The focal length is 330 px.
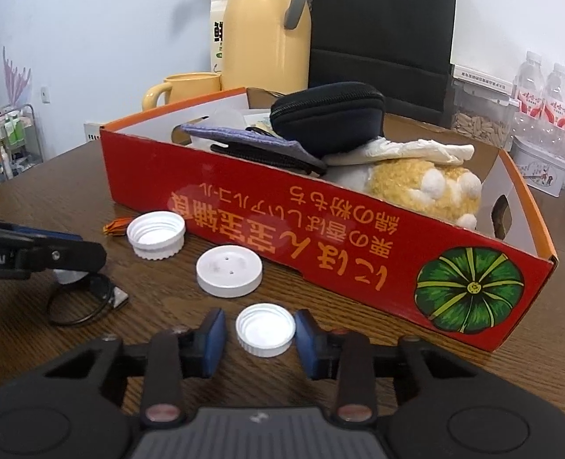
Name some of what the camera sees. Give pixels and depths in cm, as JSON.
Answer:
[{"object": "ridged cap", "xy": [265, 329], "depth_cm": 15.2}]

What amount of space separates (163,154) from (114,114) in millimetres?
1019

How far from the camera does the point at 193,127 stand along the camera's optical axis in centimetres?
22.5

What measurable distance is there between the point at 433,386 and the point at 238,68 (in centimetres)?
48.5

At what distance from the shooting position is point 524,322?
0.586ft

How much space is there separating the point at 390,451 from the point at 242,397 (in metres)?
0.104

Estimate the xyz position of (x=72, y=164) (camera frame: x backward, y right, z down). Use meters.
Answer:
(-0.351, -0.267, -0.086)

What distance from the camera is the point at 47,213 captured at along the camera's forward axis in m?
0.251

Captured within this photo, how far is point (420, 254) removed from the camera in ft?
0.501

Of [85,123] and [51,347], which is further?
[85,123]

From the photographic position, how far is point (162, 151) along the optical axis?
20.3 cm

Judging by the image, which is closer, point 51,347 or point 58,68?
point 51,347

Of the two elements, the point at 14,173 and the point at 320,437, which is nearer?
the point at 320,437

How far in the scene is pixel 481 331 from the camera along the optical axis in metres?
0.153

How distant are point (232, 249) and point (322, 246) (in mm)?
61

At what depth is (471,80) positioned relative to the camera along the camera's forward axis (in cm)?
38.8

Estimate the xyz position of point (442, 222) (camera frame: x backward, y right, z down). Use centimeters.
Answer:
(-13.9, 7.4, -0.3)

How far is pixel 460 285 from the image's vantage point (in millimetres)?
148
